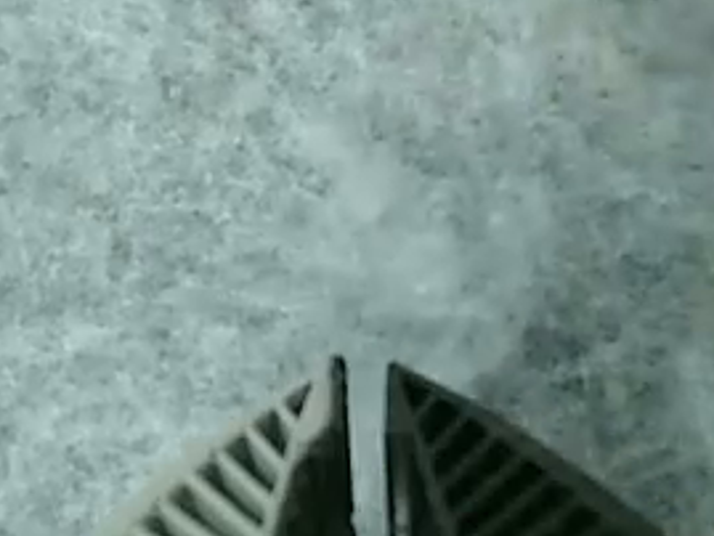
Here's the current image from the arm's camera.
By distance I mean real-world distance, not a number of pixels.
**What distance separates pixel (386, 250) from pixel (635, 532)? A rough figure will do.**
~6cm.

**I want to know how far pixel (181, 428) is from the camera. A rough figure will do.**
~15cm.

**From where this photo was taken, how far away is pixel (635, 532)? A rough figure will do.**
~10cm.

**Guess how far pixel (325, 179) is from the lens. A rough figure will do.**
~15cm.

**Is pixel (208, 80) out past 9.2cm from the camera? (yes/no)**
Yes.

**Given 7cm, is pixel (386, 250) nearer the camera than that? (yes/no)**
No.

